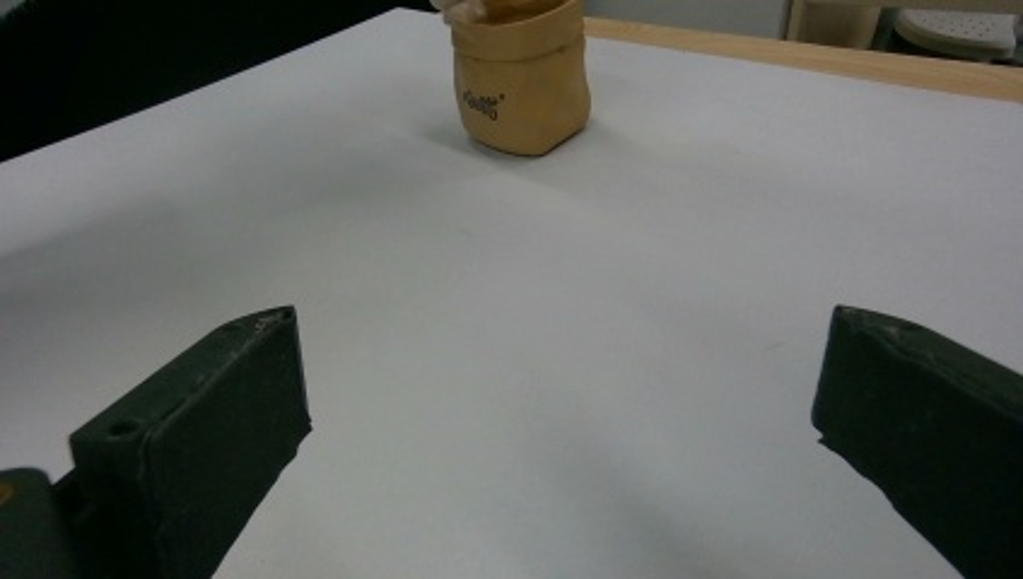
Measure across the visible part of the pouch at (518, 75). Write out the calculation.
True size ≈ 7.6 cm
Edges: (455, 80), (585, 70)
Size in the image = √((585 - 455)² + (80 - 70)²) = 130 px
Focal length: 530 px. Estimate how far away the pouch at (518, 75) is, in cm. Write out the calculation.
Distance from the camera = focal length × true size / size in the image = 530 × 7.6 / 130 = 31.0 cm
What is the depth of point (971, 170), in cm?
23.7
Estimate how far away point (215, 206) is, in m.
0.340
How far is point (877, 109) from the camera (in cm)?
29.0
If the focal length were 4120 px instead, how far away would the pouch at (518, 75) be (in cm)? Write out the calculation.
Distance from the camera = focal length × true size / size in the image = 4120 × 7.6 / 130 = 240.9 cm
